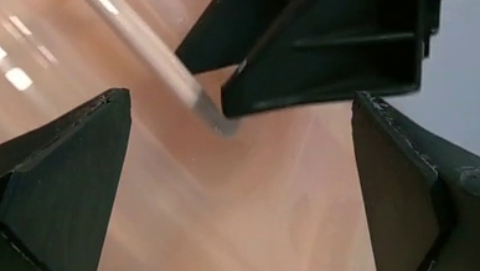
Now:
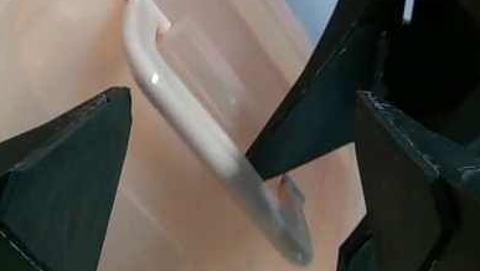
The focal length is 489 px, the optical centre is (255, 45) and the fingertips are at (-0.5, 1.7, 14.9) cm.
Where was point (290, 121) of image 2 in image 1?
[210, 23]
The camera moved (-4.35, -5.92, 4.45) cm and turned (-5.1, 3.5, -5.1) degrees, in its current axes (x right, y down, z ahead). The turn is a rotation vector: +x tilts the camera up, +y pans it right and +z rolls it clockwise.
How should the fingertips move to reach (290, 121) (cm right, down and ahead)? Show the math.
In image 1: (210, 23)
Lens distortion: small
Without the rotation = (210, 23) rotated by (5.1, -3.5, 5.1) degrees = (183, -27)
Disparity in y = -27 - 121 = -148 px
Pixels from centre = -27 - 45 = -72 px
Depth = (focal length · move down - pixels from centre · move ahead) / disparity = (489 · (-5.92) - (-72) · 4.45) / (-148) = (-2894.88 - (-320.4)) / (-148) = -2574.48 / (-148) = 17.4 cm
Right of the camera = (x - centre x) · depth / focal length = (290 - 255) · 17.4 / 489 = 1.2 cm
Down from the camera = (y - centre y) · depth / focal length = (121 - 45) · 17.4 / 489 = 2.7 cm
From the fingertips = (right, down, depth) - fingertips = (1.2, 2.7, 17.4) - (-0.5, 1.7, 14.9) = (1.7, 1.0, 2.5) cm
Between the fingers? no
